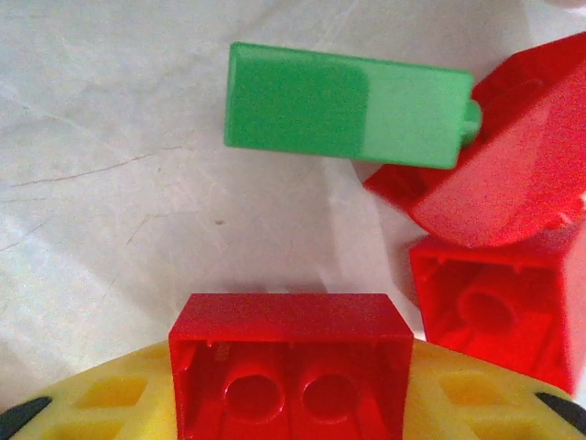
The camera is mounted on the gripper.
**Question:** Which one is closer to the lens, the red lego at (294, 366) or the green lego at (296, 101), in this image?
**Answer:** Looks like the green lego.

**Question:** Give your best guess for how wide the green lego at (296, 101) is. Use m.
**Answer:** I'd estimate 0.015 metres.

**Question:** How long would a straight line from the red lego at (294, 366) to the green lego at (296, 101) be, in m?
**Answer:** The distance is about 0.055 metres.

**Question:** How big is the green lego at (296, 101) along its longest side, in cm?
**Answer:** Somewhere around 4.2 centimetres.

